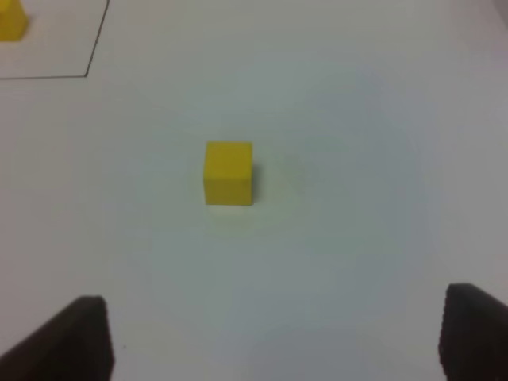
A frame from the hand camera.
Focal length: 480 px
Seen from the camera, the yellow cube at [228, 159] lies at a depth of 39.7 centimeters.
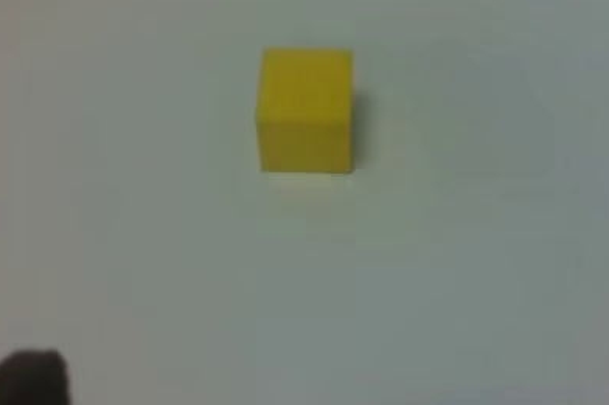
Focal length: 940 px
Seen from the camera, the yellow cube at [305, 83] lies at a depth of 39.7 centimeters.
